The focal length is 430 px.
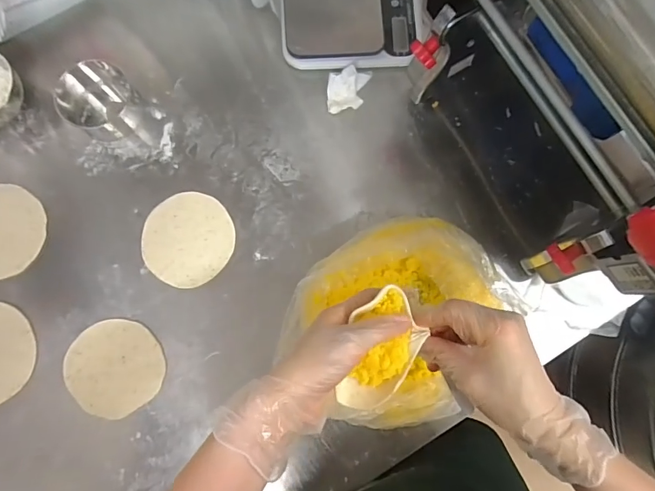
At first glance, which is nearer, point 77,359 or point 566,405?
point 566,405

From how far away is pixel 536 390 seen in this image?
0.305 m

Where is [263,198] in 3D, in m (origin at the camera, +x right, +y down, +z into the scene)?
(-0.088, -0.065, 0.597)

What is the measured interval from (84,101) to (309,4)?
347mm

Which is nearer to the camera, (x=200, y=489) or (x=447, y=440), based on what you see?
(x=200, y=489)

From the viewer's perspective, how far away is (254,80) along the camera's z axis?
0.628 metres

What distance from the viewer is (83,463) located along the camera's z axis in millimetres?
563

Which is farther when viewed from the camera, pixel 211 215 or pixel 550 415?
pixel 211 215

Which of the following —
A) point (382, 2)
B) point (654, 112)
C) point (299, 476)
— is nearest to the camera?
point (654, 112)

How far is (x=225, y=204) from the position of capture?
599mm

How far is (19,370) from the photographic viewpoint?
56.5cm

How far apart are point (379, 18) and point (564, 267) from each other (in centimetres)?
42.1

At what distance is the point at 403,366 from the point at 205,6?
1.990 ft

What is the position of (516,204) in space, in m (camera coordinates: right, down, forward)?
(0.266, -0.058, 0.585)

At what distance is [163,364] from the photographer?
0.567m

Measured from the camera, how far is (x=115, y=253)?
59.0 centimetres

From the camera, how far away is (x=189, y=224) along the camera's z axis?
58.9cm

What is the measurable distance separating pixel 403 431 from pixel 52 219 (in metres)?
0.551

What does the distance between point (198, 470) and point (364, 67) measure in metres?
0.533

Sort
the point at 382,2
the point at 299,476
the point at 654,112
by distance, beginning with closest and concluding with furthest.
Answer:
the point at 654,112 < the point at 299,476 < the point at 382,2

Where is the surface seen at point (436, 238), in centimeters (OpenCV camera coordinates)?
(11.7, -0.7, 45.1)

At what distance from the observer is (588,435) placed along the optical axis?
0.296 m

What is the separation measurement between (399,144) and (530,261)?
23.9 centimetres
